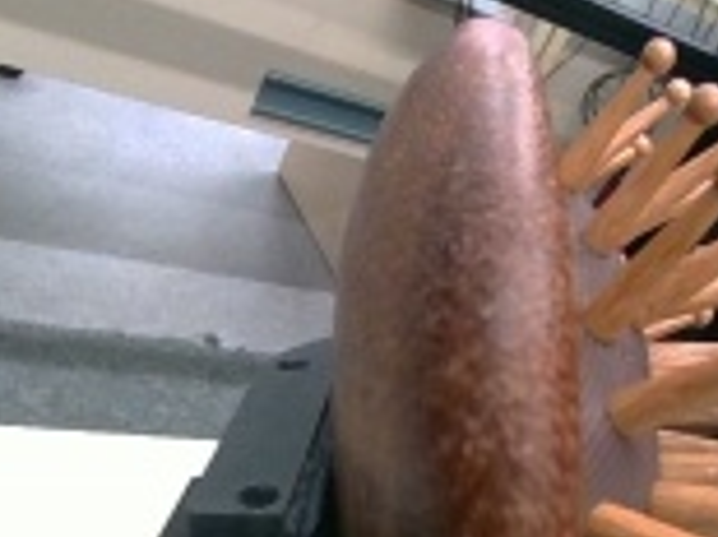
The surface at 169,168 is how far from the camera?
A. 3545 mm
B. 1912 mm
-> B
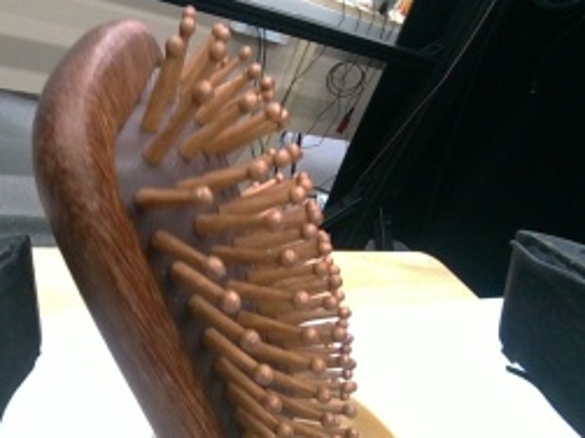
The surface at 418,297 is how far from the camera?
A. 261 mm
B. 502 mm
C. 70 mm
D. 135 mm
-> B
